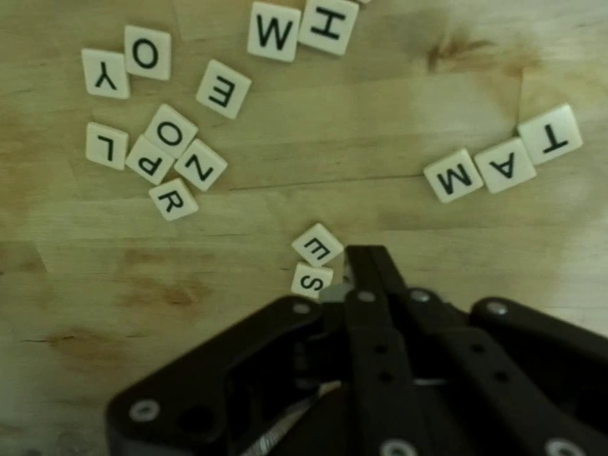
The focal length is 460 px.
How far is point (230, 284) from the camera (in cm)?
25.4
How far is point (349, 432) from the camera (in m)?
0.080
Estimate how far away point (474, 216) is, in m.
0.208
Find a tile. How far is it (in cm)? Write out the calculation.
Pixel: (550, 132)
Edges: (542, 114), (560, 156)
Size in the image = √((560 - 542)² + (156 - 114)²) = 46 px
Actual size ≈ 1.9 cm
Depth = focal length · actual size / size in the image = 460 · 1.9 / 46 = 19.0 cm
